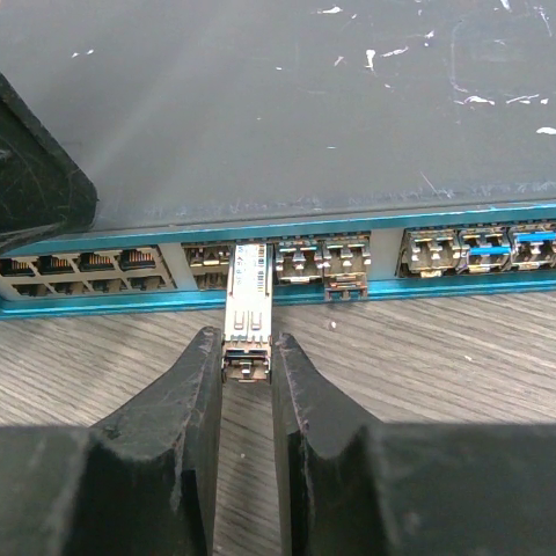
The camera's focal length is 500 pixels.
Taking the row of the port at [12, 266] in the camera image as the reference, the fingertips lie below it.
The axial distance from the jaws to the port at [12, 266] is 0.032 m.
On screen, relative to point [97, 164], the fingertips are lower.
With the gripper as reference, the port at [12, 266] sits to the left.
